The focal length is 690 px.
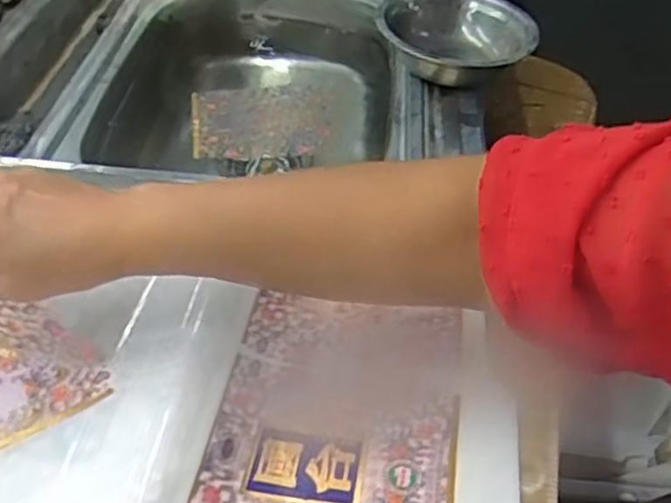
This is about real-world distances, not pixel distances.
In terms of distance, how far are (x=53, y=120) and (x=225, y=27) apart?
26.7 cm

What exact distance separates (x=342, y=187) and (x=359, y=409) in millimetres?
143

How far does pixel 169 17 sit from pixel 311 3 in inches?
7.27

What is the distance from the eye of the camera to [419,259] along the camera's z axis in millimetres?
382

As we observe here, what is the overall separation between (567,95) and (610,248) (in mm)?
993

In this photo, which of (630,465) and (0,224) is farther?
(630,465)

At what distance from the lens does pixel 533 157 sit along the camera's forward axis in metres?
0.326

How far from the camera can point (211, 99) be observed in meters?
0.766

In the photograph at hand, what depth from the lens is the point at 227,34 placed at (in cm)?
87.2

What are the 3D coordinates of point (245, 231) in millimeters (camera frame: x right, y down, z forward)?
(-50, -11, 385)

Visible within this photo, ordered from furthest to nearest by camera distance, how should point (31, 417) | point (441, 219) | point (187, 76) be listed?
point (187, 76), point (31, 417), point (441, 219)

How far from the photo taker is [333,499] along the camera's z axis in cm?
38.9

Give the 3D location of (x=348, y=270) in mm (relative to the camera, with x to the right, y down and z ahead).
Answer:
(7, 11, 390)

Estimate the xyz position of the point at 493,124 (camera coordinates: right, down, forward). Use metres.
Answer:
(0.238, -0.192, 1.030)

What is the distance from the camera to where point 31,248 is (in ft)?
1.240

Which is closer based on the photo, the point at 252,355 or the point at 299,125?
the point at 252,355

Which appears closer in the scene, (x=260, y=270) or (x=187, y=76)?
(x=260, y=270)

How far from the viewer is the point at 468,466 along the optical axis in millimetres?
400

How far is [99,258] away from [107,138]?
0.376m

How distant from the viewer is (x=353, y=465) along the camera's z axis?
15.88 inches

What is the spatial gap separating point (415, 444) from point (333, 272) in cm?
11.6

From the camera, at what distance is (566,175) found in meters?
0.301

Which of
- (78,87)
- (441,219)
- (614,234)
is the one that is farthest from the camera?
(78,87)
